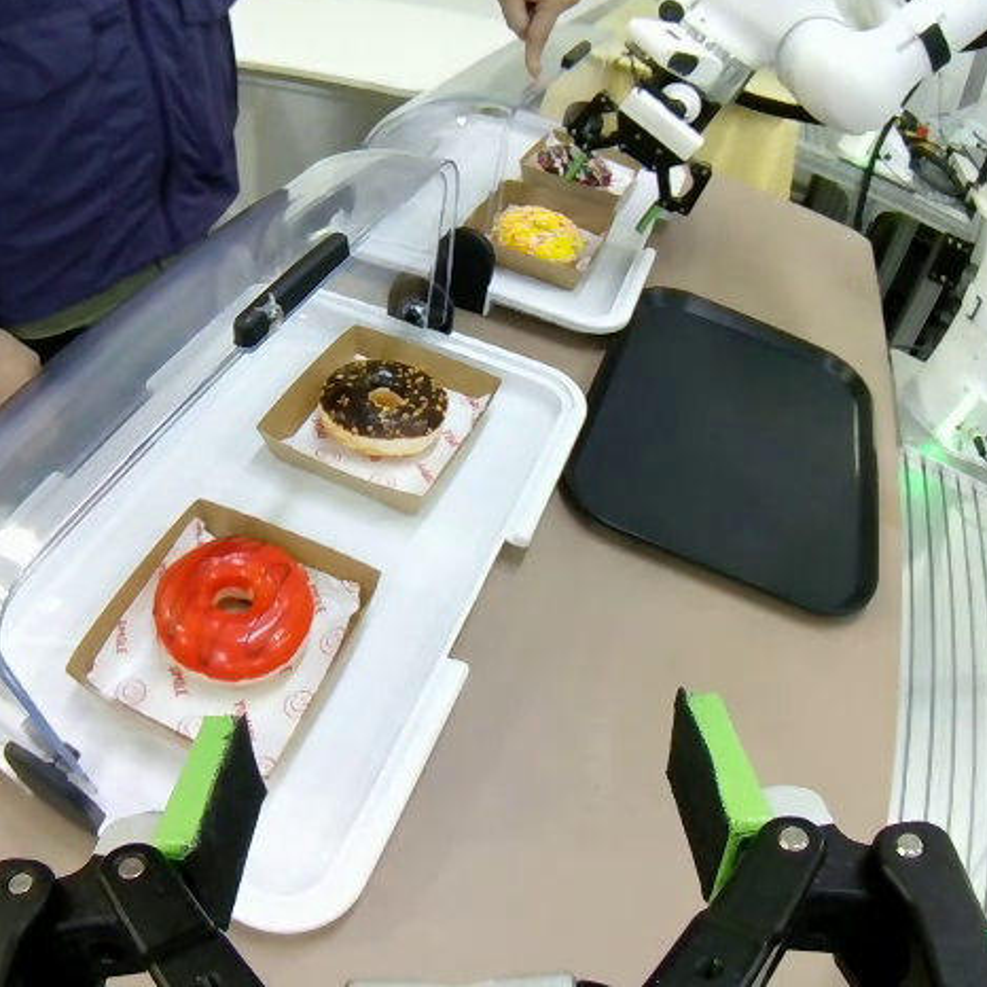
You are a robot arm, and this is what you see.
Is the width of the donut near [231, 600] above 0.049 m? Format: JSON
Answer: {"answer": true}
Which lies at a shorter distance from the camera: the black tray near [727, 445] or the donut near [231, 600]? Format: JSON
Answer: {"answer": "donut"}
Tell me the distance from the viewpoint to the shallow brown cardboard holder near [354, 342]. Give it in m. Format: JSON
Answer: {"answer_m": 0.601}
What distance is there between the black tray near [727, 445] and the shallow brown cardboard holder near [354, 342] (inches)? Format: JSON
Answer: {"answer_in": 12.6}
